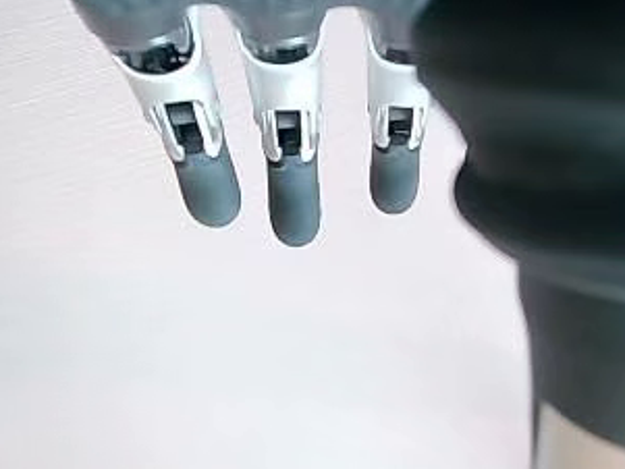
Query: Report the depth value at the point at (x=536, y=256). Report lengths in centimeters.
Result: 5.8 centimeters
Query: The point at (x=146, y=15) and the point at (x=594, y=264): which of them is farther from the lens?
Result: The point at (x=146, y=15)
Query: Tell me if the point at (x=478, y=214) is beyond 10 centimeters from the camera. Write 1 for yes and 0 for no.
Result: 0
Query: Given 5 centimeters, is the point at (x=412, y=30) nearer the camera than that? Write 1 for yes and 0 for no.
Result: 0
Query: Give the depth of the point at (x=412, y=34) relative to the camera. Report lengths in centimeters.
Result: 6.2 centimeters
Query: In this picture, how far from the camera is the point at (x=555, y=102), in centimeters?
Result: 5.2 centimeters
